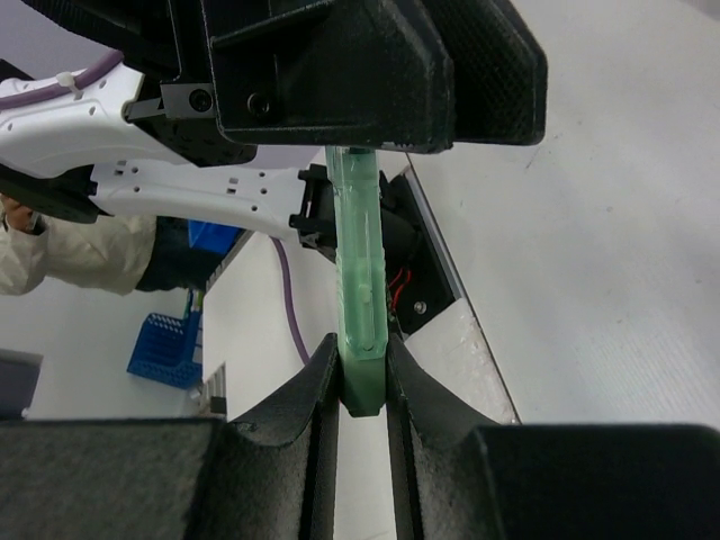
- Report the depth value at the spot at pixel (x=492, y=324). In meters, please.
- 0.406 m.
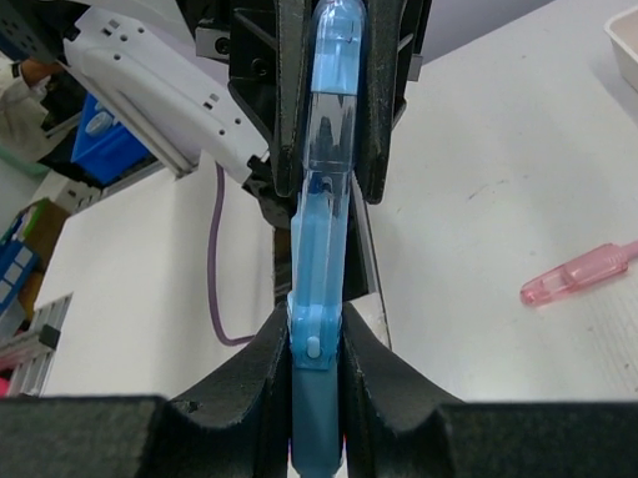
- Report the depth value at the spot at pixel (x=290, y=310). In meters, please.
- 0.112 m.
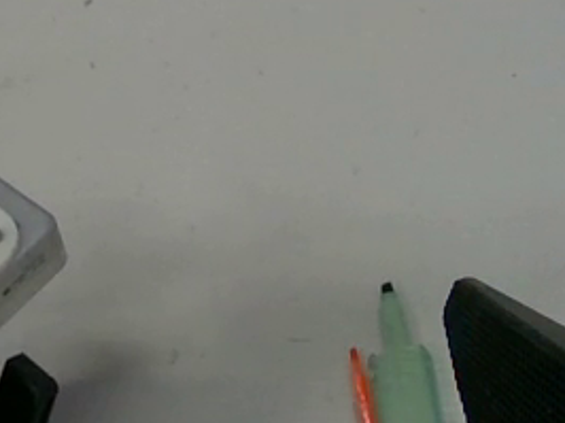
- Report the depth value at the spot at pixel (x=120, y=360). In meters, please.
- 0.412 m.
